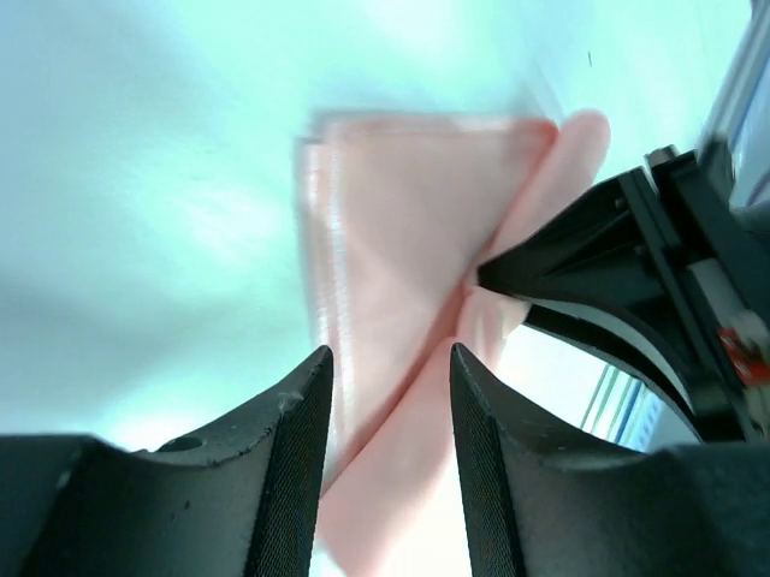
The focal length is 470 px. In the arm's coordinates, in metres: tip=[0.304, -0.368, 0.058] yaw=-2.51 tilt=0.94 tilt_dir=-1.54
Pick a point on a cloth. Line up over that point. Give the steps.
Cloth: at (413, 198)
Where the gripper would land: (310, 323)
Gap right in the picture ≈ 0.052 m
Gap up in the picture ≈ 0.050 m
Picture right, in the arm's axes = (cos(yaw), sin(yaw)) = (cos(-2.51), sin(-2.51)) = (-0.807, -0.590)
Picture up, in the arm's axes = (-sin(yaw), cos(yaw)) = (0.590, -0.807)
Move = gap right × picture right + gap up × picture up = 0.052 × (-0.807, -0.590) + 0.050 × (0.590, -0.807) = (-0.012, -0.071) m
Goal = tip + move = (0.304, -0.368) + (-0.012, -0.071) = (0.292, -0.439) m
Length of the move = √((-0.012)² + (-0.071)²) = 0.072 m
Already lined up (within 0.02 m)? 0.072 ≥ 0.02, so no
